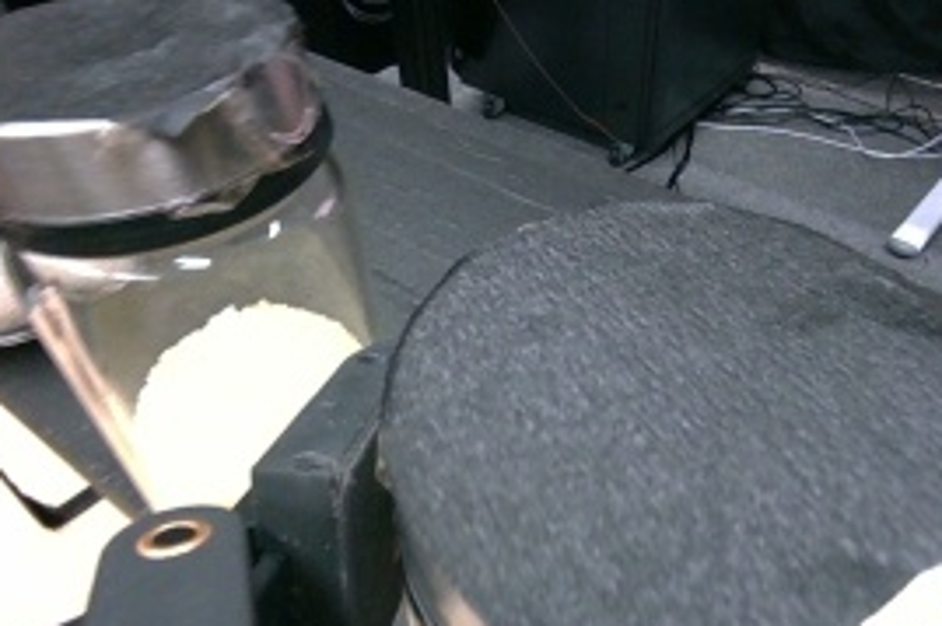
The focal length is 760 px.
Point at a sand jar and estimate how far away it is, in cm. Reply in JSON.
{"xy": [134, 134], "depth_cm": 9.9}
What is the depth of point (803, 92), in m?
2.217
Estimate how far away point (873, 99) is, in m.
2.161
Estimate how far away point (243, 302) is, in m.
0.123
